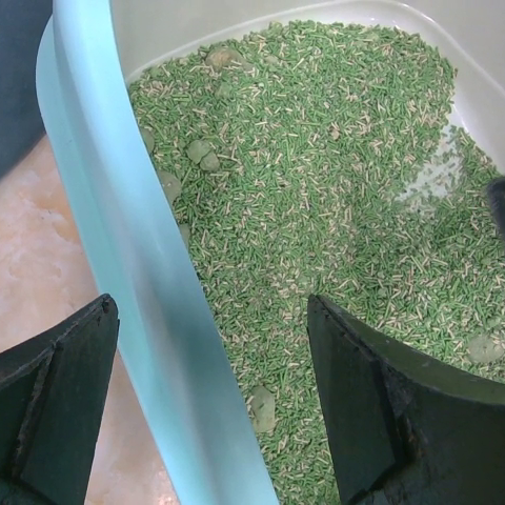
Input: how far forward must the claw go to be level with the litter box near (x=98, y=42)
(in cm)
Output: ~6.9 cm
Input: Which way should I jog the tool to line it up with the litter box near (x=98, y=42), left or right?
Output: left
